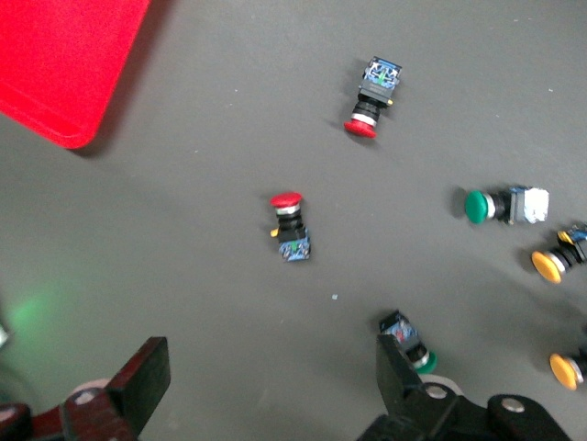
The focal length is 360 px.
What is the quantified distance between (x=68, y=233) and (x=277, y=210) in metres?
0.288

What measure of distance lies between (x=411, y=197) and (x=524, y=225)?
0.141 meters

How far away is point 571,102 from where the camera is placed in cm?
38.9

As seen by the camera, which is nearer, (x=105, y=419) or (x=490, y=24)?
(x=105, y=419)

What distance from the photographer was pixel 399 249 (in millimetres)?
444

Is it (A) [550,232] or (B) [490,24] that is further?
(A) [550,232]

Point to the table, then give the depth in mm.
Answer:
(220, 312), 484 mm

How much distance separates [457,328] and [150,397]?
432mm

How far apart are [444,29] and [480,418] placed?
15.75 inches

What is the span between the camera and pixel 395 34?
0.384 metres

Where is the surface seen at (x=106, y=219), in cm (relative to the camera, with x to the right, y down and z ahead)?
(-24.7, -0.7, 46.1)

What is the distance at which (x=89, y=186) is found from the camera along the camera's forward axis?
17.78 inches

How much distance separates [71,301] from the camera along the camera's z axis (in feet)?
1.629

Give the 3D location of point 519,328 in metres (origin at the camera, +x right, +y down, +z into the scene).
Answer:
(0.291, 0.135, 0.459)

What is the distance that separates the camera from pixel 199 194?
44.4cm

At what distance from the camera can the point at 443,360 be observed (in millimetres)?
478

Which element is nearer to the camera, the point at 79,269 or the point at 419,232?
the point at 419,232

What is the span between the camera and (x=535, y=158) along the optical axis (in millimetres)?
406
